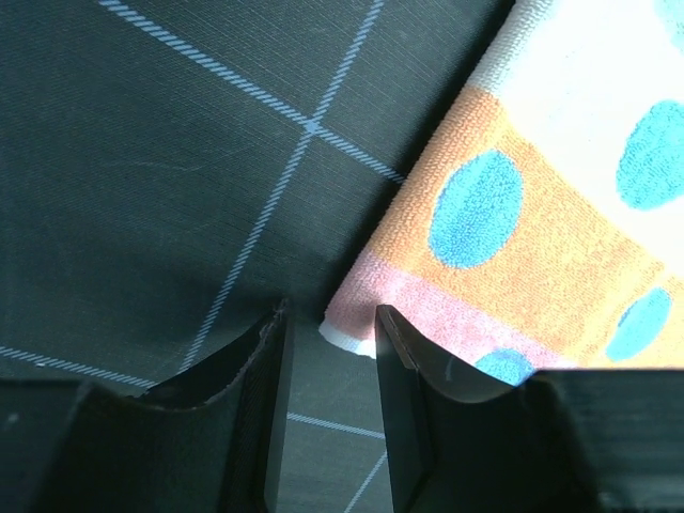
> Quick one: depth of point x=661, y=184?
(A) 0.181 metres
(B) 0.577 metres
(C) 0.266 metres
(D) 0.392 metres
A
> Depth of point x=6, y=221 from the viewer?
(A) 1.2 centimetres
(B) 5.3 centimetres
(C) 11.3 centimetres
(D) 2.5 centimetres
C
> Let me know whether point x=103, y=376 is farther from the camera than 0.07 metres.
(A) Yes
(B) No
A
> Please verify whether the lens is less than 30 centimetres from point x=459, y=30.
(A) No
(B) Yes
B
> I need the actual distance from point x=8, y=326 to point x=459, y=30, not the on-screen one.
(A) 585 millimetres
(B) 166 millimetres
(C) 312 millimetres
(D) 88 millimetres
B
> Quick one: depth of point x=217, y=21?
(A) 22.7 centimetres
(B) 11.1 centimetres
B
